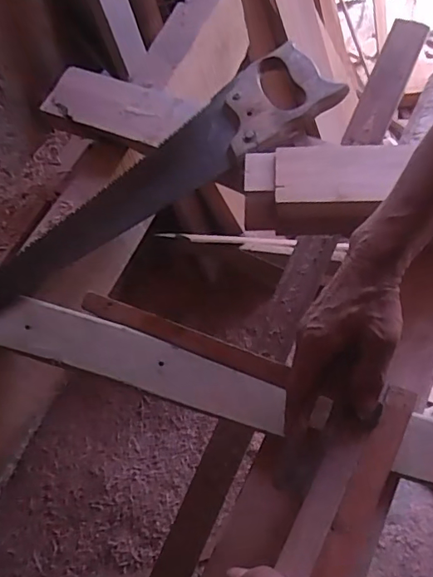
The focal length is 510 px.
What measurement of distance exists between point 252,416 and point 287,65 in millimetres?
433

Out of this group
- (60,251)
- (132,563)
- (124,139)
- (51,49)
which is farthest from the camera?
(132,563)

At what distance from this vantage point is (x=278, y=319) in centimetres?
72.2

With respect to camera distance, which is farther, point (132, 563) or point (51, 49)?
point (132, 563)

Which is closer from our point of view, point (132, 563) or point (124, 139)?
point (124, 139)

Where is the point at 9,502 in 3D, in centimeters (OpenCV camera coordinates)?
(-43.9, 46.8, 110.3)

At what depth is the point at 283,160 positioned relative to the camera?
53.7 cm

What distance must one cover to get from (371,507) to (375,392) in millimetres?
95

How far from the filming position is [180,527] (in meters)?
0.689

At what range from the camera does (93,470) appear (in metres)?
1.151

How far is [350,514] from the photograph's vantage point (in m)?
0.385

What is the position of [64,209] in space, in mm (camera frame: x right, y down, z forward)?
(-182, -93, 661)

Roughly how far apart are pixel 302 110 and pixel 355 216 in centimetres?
15.5

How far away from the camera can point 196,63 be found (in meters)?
0.750

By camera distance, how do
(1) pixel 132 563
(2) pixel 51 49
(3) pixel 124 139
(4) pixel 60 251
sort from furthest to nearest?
(1) pixel 132 563 → (2) pixel 51 49 → (3) pixel 124 139 → (4) pixel 60 251

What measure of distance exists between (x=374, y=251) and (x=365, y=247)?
1.0 centimetres

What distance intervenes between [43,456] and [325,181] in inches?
36.80

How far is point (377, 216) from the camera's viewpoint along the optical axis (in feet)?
1.328

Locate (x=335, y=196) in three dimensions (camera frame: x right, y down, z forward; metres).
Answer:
(0.124, -0.091, 0.515)

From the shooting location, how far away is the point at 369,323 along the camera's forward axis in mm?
380

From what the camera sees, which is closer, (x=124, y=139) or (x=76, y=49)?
(x=124, y=139)

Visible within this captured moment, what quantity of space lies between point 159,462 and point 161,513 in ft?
0.372

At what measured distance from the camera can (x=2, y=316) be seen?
0.576 m
